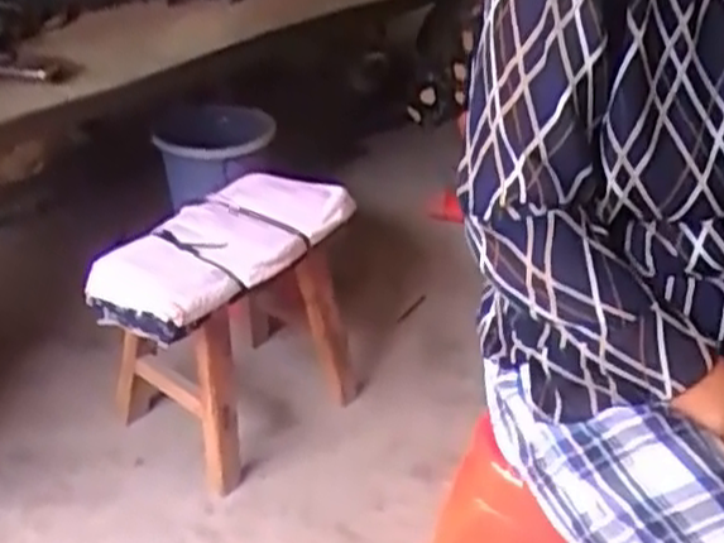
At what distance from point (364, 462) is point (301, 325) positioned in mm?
258

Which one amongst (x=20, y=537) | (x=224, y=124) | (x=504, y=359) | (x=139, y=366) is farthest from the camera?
(x=224, y=124)

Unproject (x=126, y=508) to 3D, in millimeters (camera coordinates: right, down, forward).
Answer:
(-355, 357, 1433)

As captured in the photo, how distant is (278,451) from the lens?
154.6cm

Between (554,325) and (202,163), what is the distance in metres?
1.325

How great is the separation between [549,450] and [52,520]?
844mm

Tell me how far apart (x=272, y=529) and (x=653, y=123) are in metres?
0.926

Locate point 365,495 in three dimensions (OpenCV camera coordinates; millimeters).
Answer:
(6, 370, 1568)

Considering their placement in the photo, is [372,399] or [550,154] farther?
[372,399]

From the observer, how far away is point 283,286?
1.593 metres

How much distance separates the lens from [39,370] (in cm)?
169.7

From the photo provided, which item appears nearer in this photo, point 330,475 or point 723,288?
point 723,288

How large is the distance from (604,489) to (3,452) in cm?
107.2

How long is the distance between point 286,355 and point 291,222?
311 millimetres

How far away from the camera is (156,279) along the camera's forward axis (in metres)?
1.310

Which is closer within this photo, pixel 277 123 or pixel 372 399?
pixel 372 399

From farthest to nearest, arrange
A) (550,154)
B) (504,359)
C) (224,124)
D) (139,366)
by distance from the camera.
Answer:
(224,124) → (139,366) → (504,359) → (550,154)

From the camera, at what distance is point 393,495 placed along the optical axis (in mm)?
1567

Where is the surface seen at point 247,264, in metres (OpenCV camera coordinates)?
(-0.166, -0.010, 1.372)

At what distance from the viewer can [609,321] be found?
74.1cm

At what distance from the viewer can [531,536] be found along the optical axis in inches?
34.74

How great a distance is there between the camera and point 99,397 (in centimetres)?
162.9

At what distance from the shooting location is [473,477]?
93.5 centimetres
